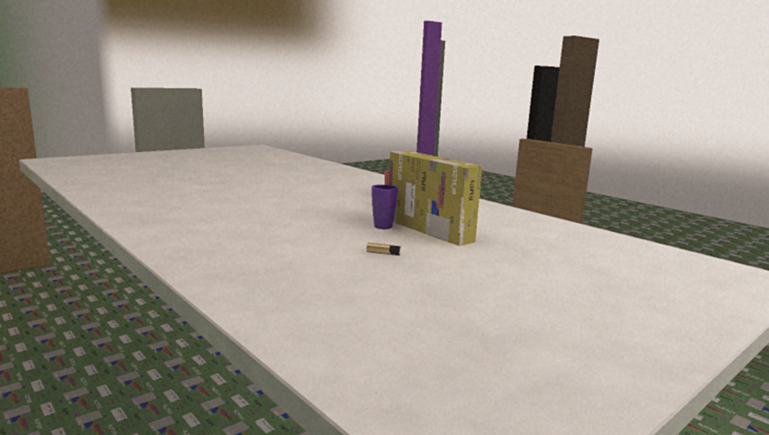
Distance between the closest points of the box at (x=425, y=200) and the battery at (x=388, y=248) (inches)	4
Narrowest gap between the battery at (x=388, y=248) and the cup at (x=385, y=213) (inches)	4
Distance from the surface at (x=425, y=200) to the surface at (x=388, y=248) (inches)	6
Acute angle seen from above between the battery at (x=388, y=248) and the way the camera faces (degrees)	78
